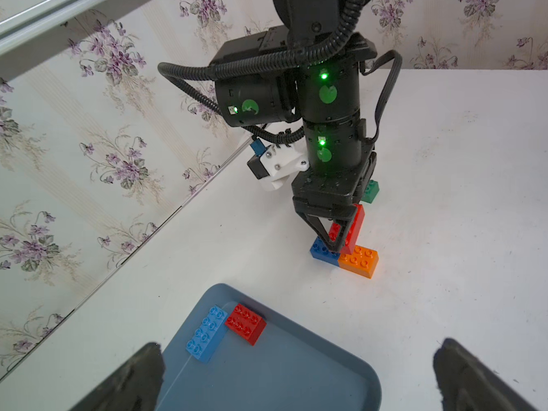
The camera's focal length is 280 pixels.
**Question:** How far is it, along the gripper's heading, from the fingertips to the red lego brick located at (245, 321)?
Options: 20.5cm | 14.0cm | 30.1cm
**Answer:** 20.5cm

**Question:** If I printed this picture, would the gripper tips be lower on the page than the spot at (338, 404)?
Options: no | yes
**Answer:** no

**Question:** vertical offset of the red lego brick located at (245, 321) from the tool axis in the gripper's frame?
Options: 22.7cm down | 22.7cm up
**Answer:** 22.7cm down

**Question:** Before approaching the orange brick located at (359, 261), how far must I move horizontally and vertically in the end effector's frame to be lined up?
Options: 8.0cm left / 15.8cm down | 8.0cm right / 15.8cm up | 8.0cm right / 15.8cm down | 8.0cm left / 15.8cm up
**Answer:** 8.0cm right / 15.8cm down

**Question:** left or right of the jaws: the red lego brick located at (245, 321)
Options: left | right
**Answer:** left

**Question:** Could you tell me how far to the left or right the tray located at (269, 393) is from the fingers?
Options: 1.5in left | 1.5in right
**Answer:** 1.5in left

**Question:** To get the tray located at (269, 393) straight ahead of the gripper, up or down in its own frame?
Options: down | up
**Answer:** down

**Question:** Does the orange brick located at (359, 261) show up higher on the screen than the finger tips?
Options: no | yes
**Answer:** yes

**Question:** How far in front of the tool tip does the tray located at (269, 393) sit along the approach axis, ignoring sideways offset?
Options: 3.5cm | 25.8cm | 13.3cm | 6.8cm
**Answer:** 13.3cm

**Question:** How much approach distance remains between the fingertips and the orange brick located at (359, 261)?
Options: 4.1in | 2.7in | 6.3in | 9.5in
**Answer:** 9.5in

